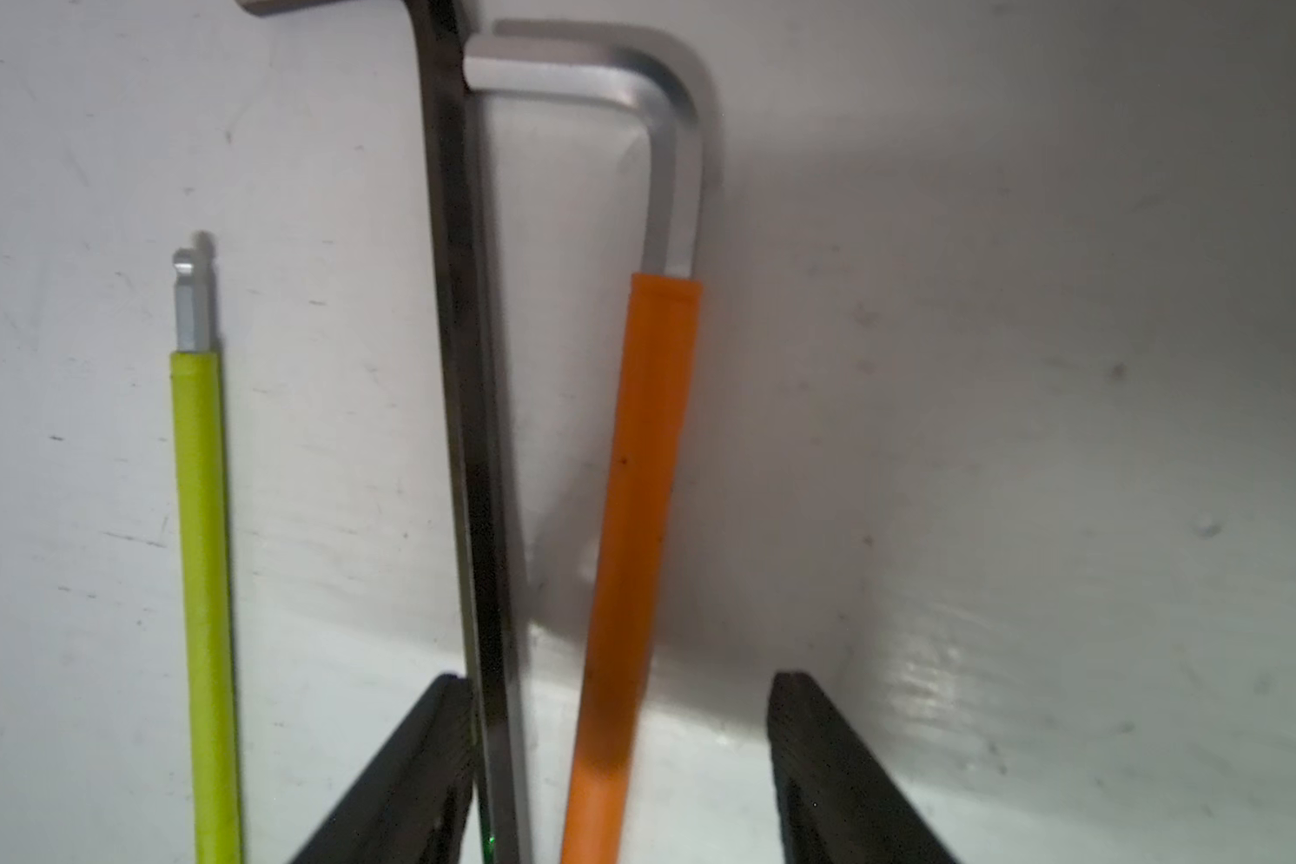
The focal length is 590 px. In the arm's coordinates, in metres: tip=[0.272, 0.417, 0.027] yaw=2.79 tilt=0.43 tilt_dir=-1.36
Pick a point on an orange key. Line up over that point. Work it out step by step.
Orange key: at (636, 484)
Going straight down, the gripper lands at: (625, 684)
Offset right in the image ≈ 0.002 m
Offset up in the image ≈ 0.034 m
Image right, in the arm's axes = (cos(yaw), sin(yaw)) = (cos(2.79), sin(2.79)) = (-0.939, 0.344)
Image up, in the arm's axes = (-sin(yaw), cos(yaw)) = (-0.344, -0.939)
Move = offset right × image right + offset up × image up = 0.002 × (-0.939, 0.344) + 0.034 × (-0.344, -0.939) = (-0.014, -0.031) m
Target = tip + move = (0.272, 0.417) + (-0.014, -0.031) = (0.258, 0.386) m
Distance to move = √((-0.014)² + (-0.031)²) = 0.034 m
Lined up to begin with (within 0.02 m)? 0.034 ≥ 0.02, so no
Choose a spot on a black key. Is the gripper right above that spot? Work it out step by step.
Black key: at (465, 393)
Going straight down, the gripper lands at: (625, 684)
Offset right in the image ≈ -0.030 m
Offset up in the image ≈ 0.046 m
Image right, in the arm's axes = (cos(yaw), sin(yaw)) = (cos(2.79), sin(2.79)) = (-0.939, 0.344)
Image up, in the arm's axes = (-sin(yaw), cos(yaw)) = (-0.344, -0.939)
Move = offset right × image right + offset up × image up = -0.030 × (-0.939, 0.344) + 0.046 × (-0.344, -0.939) = (0.012, -0.054) m
Target = tip + move = (0.272, 0.417) + (0.012, -0.054) = (0.284, 0.363) m
Distance to move = √(0.012² + (-0.054)²) = 0.055 m
Lined up (within 0.02 m)? 0.055 ≥ 0.02, so no
